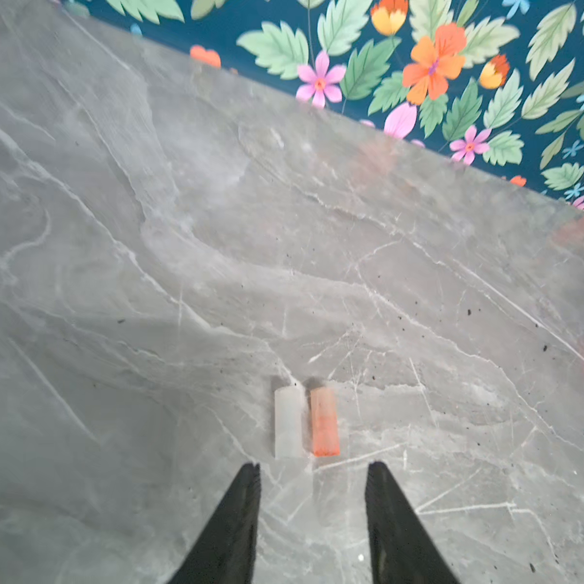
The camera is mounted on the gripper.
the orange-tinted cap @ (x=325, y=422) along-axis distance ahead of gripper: 8 cm
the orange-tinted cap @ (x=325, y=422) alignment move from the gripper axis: 1 cm right / 6 cm down
